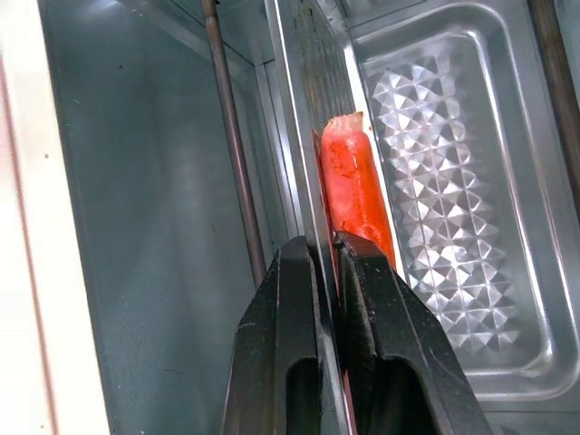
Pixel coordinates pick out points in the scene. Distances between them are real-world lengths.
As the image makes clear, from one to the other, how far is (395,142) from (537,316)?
5.83 inches

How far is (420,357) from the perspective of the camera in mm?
58

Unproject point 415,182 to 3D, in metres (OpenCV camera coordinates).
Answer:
(0.092, -0.024, 0.252)

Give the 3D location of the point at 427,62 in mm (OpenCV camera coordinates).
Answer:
(100, -109, 250)

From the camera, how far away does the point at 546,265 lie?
226 mm

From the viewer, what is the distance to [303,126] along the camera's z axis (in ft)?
0.316

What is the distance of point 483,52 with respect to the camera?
0.765ft

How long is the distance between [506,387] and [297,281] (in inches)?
9.47

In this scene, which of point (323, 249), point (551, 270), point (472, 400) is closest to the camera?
point (472, 400)

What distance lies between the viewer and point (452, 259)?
24.5 cm

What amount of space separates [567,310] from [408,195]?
119mm

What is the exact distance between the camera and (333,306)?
8.3 cm

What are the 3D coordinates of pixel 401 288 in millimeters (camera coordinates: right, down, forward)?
(22, 14, 69)

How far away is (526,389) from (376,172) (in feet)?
0.706

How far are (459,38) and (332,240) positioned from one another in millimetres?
221

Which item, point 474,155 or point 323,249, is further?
point 474,155

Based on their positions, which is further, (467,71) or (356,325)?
(467,71)

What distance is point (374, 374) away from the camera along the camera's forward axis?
0.197 ft

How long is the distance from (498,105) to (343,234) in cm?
20.8

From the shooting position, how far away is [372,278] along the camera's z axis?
7.0 centimetres

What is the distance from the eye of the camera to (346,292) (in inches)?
3.07

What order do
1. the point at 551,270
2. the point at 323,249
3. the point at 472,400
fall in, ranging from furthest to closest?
the point at 551,270
the point at 323,249
the point at 472,400

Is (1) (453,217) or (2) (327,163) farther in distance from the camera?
(1) (453,217)
